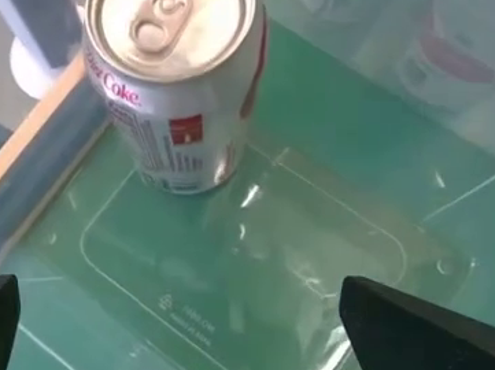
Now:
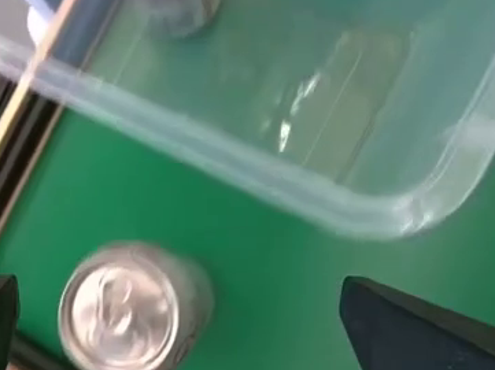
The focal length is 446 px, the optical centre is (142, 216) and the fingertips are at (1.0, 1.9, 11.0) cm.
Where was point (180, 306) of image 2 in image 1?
out of view
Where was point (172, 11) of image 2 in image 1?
[175, 178]
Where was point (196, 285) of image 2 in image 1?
out of view
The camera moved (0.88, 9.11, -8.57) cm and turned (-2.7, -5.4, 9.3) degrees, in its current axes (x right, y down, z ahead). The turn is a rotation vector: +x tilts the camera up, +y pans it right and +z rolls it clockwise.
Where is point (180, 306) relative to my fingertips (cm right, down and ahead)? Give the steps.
Match in image 1: out of view, so can't triangulate
Estimated depth ≈ 19.6 cm
Right of the camera = (x − centre x) × depth ÷ focal length = (180 − 142) × 19.6 ÷ 446 = 1.7 cm
Down from the camera = (y − centre y) × depth ÷ focal length = (306 − 216) × 19.6 ÷ 446 = 4.0 cm
From the fingertips = (right, down, depth) − fingertips = (1.7, 4.0, 19.6) − (1.0, 1.9, 11.0) = (0.7, 2.1, 8.6) cm
Between the fingers? no
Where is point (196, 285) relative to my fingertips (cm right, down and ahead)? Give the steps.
Match in image 1: out of view, so can't triangulate
Estimated depth ≈ 23.8 cm
Right of the camera = (x − centre x) × depth ÷ focal length = (196 − 142) × 23.8 ÷ 446 = 2.9 cm
Down from the camera = (y − centre y) × depth ÷ focal length = (285 − 216) × 23.8 ÷ 446 = 3.7 cm
From the fingertips = (right, down, depth) − fingertips = (2.9, 3.7, 23.8) − (1.0, 1.9, 11.0) = (1.9, 1.8, 12.8) cm
Between the fingers? no
